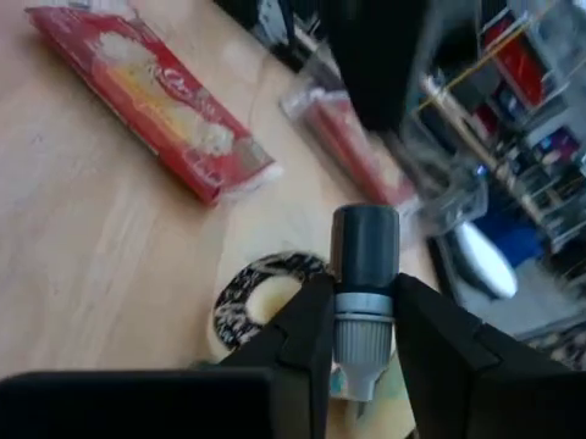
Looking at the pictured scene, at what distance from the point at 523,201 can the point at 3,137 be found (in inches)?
112.24

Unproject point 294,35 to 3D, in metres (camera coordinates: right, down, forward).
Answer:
(0.003, -0.252, 0.544)

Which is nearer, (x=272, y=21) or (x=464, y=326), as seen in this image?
(x=464, y=326)

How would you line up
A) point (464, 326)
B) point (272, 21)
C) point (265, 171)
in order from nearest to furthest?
point (464, 326) < point (265, 171) < point (272, 21)

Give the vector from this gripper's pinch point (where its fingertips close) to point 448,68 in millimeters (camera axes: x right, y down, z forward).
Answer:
(57, -93, 80)

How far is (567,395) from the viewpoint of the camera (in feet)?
0.121

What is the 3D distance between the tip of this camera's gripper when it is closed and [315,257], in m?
0.116

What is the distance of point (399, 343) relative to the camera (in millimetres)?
91

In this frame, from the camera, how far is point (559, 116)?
4.367m

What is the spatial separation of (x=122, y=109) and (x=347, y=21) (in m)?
0.168

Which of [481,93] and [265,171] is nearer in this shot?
[265,171]

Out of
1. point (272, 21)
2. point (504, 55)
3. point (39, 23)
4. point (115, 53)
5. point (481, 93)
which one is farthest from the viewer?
point (504, 55)

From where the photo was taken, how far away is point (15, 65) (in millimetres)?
235

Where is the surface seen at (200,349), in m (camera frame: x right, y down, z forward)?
(-0.049, 0.070, 0.215)

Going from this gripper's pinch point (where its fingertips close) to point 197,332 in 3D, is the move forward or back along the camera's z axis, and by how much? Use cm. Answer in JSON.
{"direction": "forward", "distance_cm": 11.1}

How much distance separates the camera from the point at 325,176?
0.436m

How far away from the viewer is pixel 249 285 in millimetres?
222

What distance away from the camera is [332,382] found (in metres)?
0.218

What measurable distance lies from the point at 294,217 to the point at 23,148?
19.8 cm

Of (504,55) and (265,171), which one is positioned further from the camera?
(504,55)

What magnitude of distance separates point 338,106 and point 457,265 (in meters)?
1.314

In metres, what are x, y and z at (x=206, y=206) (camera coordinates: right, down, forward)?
(-0.059, -0.009, 0.280)

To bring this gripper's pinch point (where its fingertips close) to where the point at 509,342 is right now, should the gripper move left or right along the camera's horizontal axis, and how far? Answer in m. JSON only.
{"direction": "right", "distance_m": 0.018}

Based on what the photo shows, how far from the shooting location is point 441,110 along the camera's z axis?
2126 millimetres

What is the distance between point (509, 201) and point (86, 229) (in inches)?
119.33

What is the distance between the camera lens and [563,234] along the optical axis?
4641 mm

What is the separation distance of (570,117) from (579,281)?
199.3cm
